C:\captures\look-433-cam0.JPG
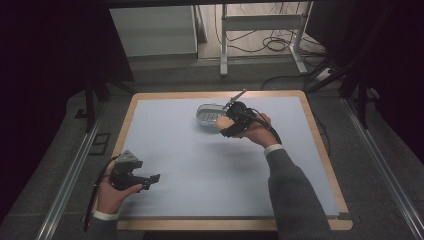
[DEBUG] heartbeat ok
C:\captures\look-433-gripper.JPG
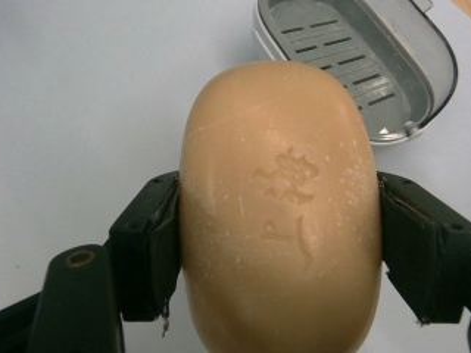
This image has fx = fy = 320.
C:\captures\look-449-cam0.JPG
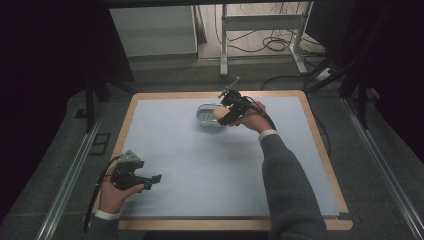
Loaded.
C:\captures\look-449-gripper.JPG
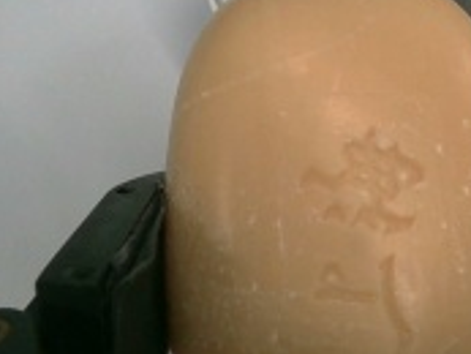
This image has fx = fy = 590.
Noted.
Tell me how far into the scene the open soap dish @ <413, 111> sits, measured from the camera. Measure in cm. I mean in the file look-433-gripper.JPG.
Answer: 18.0 centimetres.
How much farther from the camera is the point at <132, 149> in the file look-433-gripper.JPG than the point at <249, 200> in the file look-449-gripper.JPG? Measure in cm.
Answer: 14.1 centimetres.
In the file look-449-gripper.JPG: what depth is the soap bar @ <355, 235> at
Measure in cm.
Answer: 7.2 centimetres.
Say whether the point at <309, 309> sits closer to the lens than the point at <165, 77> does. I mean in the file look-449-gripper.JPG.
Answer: Yes.
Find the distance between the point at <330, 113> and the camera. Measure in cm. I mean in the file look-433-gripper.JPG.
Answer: 8.4 centimetres.
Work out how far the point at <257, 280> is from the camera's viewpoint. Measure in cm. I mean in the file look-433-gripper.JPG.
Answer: 7.2 centimetres.
